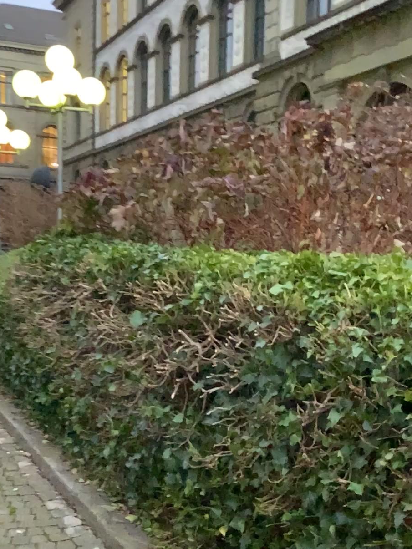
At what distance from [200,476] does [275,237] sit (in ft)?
5.46

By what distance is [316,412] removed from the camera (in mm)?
2458

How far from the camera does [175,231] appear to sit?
4948mm

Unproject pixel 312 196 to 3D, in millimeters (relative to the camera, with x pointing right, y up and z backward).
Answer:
(658, 478, -4501)

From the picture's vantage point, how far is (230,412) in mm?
2987

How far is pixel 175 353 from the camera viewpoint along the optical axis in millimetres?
3410

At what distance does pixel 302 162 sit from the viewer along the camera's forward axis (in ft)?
15.3

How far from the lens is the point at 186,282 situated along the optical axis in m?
3.66

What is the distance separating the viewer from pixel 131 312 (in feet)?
12.5

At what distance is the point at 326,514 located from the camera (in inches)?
92.4

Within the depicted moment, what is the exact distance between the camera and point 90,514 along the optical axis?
154 inches

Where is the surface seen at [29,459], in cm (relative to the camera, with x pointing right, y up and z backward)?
(-121, -127, -489)

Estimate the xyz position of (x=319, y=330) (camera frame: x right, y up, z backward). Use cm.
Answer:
(39, -19, -249)
